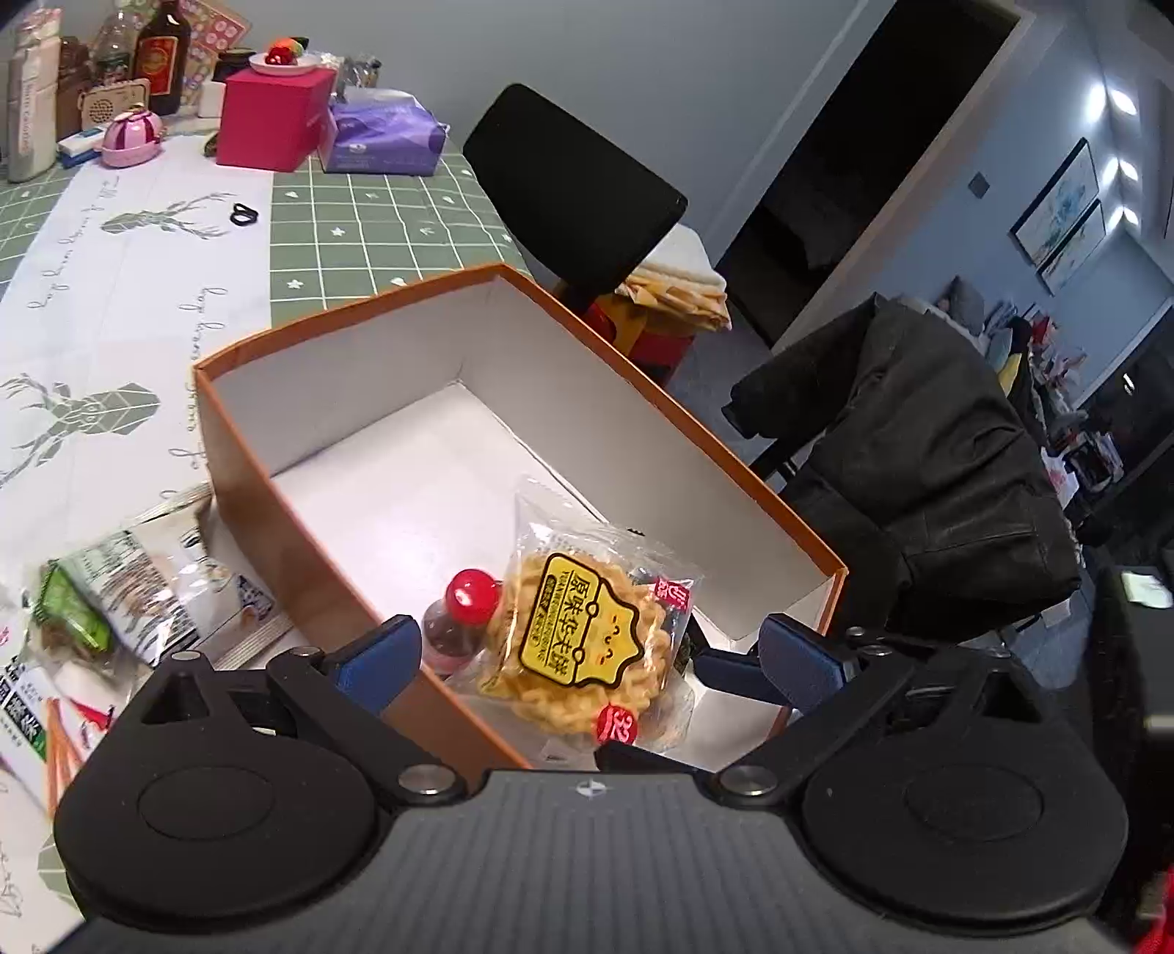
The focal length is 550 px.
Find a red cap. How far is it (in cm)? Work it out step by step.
Position in the image: (469, 608)
Edge pixels: (461, 624), (482, 570)
Size in pixels = √((482 − 461)² + (624 − 570)²) = 58 px
Actual size ≈ 2.3 cm
Distance from the camera = focal length × actual size ÷ size in pixels = 550 × 2.3 ÷ 58 = 21.8 cm
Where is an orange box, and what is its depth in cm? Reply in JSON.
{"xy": [243, 454], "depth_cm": 18.5}
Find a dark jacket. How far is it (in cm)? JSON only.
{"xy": [924, 470], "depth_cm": 57.2}
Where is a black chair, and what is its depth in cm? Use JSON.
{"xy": [580, 183], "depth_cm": 63.6}
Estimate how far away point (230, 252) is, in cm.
39.6
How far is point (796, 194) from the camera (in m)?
2.612
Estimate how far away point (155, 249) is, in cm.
35.8
